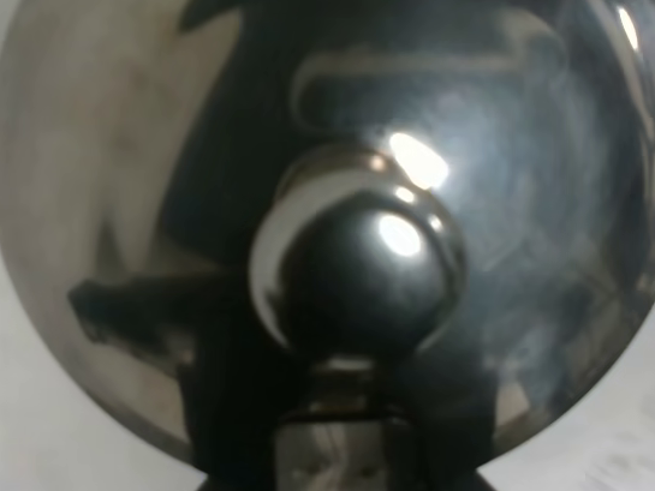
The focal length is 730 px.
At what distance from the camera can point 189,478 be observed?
1.005 ft

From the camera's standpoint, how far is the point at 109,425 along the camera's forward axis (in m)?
0.308

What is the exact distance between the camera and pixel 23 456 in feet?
1.027

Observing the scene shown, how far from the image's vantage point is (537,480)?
30.2cm

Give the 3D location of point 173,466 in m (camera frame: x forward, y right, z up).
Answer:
(0.307, -0.065, -0.093)

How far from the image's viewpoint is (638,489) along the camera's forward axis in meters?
0.299

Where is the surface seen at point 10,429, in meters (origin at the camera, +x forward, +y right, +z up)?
(0.313, -0.136, -0.079)

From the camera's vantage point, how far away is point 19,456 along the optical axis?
12.33 inches

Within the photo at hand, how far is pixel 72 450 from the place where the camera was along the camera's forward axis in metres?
0.311

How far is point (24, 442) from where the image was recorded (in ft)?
1.026

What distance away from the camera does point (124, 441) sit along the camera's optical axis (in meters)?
0.308

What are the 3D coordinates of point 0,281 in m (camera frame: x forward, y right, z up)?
(0.311, -0.139, -0.015)
